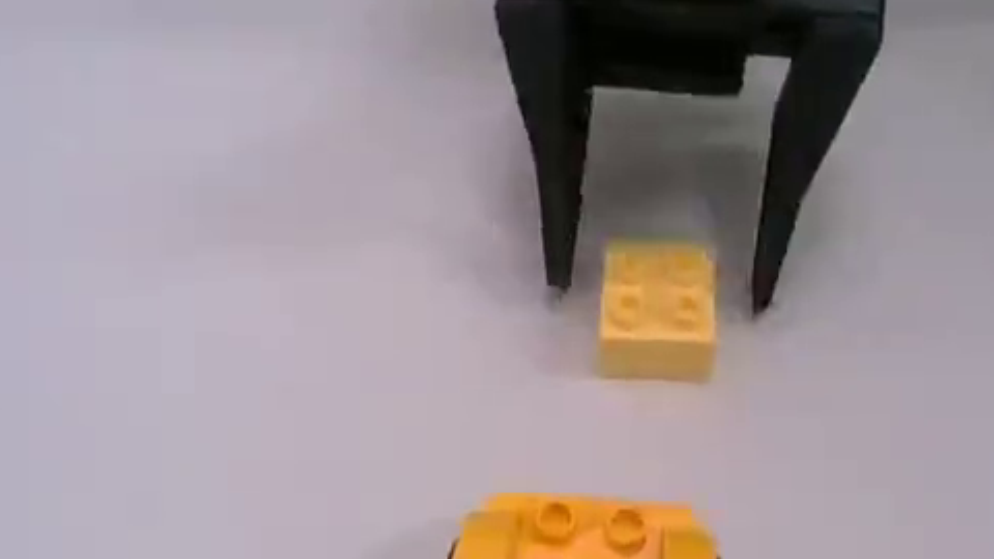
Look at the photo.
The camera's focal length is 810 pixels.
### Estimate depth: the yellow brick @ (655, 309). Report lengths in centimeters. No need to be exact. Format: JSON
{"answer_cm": 23}

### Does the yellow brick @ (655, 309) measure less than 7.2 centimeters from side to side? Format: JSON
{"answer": true}

